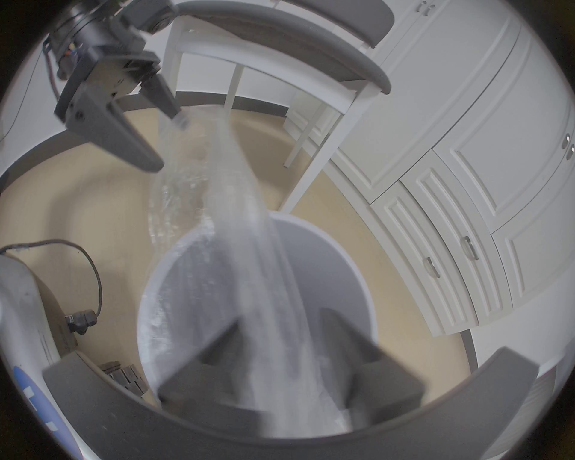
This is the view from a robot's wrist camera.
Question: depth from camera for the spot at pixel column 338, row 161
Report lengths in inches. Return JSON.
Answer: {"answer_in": 29.2}

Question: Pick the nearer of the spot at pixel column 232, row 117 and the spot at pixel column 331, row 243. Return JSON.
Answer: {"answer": "spot at pixel column 331, row 243"}

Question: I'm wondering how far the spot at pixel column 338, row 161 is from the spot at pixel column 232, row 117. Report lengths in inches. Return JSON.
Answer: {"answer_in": 26.5}

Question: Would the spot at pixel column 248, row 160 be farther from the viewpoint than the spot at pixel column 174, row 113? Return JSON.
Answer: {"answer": true}

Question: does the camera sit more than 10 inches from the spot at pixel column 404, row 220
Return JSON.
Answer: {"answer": true}

